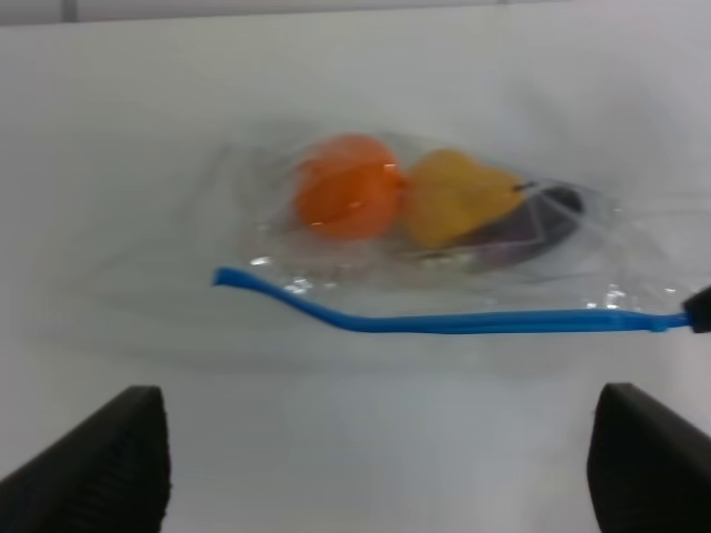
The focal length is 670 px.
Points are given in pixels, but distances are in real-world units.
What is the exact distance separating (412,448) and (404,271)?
11.9 cm

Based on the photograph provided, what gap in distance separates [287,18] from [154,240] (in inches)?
8.84

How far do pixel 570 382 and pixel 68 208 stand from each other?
34.4cm

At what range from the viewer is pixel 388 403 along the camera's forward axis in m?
0.417

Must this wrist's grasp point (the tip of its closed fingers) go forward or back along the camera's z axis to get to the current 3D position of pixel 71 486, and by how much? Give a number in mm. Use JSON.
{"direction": "back", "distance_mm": 35}

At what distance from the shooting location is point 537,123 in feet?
1.779

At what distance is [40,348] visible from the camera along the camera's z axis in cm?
38.0

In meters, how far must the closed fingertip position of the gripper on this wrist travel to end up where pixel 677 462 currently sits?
0.050

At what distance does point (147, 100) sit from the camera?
1.554 feet

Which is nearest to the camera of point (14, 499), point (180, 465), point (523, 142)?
point (14, 499)

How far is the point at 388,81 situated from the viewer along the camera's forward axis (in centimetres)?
53.2

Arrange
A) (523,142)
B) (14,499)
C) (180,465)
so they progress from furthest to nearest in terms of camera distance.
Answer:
(523,142) > (180,465) > (14,499)

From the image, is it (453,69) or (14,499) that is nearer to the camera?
(14,499)

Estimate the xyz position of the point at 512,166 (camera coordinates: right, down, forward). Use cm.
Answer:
(11.5, -8.0, 51.7)

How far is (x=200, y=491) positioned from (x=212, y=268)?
136mm

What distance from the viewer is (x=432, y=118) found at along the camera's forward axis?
0.523m

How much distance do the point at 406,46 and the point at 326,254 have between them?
0.211m

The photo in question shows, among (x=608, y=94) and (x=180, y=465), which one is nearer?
(x=180, y=465)

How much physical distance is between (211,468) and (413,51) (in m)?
0.362

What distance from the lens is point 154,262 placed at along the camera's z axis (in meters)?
0.420

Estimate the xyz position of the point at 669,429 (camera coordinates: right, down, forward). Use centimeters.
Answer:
(4.6, 2.4, 10.2)

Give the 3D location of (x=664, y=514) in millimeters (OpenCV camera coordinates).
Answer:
(43, 35, 96)

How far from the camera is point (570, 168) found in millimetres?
528

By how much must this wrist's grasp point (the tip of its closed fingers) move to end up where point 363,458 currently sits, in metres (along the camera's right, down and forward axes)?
(-0.002, 0.080, 0.273)

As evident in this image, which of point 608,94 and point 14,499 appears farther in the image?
point 608,94

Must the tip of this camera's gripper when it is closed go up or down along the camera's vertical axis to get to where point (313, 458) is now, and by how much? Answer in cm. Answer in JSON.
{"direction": "down", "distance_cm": 7.8}

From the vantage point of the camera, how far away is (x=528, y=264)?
18.96 inches
